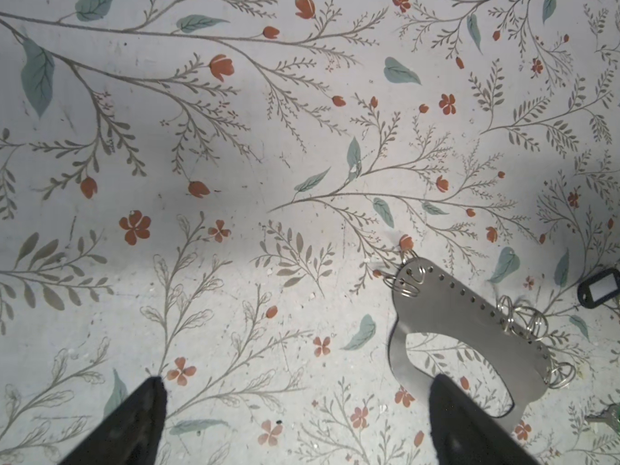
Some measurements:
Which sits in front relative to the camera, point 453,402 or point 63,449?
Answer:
Point 453,402.
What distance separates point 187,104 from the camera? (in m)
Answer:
0.180 metres.
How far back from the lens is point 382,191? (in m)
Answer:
0.219 metres.
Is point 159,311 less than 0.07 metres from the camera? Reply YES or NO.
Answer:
NO.
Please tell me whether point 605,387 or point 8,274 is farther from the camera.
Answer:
Point 605,387.
